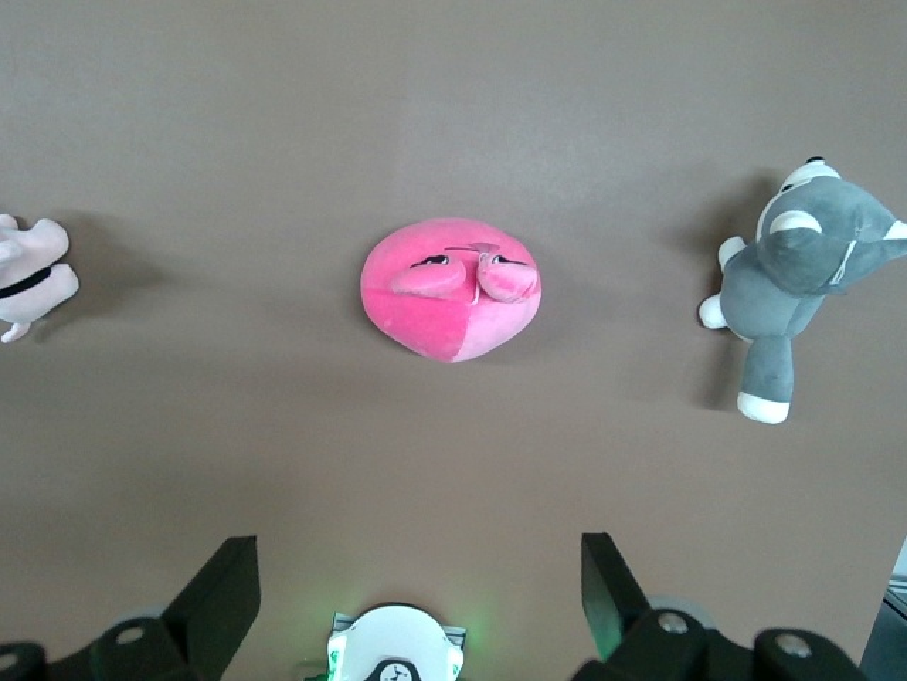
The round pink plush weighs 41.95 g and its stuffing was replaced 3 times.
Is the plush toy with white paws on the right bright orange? No, it's grey-blue and white.
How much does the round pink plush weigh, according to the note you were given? 41.95 g
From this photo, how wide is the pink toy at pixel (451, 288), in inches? Close to 7.2 inches.
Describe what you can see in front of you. Three soft toys lie spread out on a plain greyish-brown surface, with black gripper fingers and a white device along the bottom edge of the view.
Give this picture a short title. Plush toys before a robot gripper
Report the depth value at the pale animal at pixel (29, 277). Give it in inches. Around 23.2 inches.
